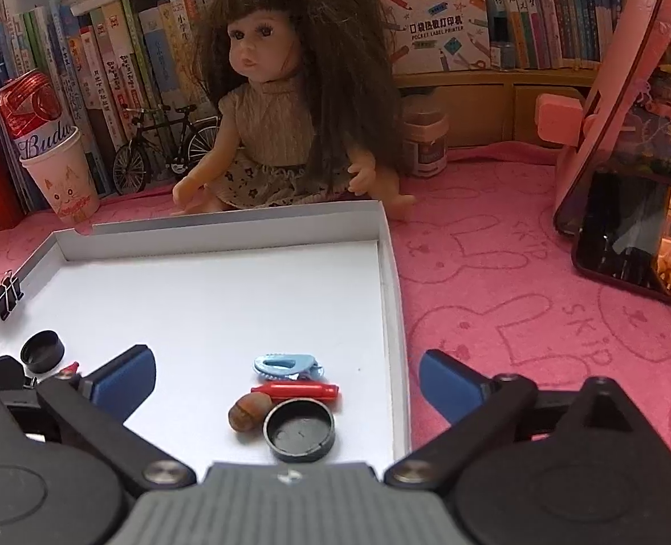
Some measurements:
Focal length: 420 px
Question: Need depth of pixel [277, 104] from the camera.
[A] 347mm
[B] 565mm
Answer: A

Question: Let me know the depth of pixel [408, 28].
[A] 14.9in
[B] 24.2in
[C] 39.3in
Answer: A

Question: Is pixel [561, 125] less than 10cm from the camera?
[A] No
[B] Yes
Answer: A

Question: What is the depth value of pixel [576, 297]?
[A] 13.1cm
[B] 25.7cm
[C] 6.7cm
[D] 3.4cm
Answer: B

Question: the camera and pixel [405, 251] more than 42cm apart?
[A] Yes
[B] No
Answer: B

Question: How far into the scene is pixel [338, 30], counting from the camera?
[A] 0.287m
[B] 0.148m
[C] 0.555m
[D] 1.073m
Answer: A

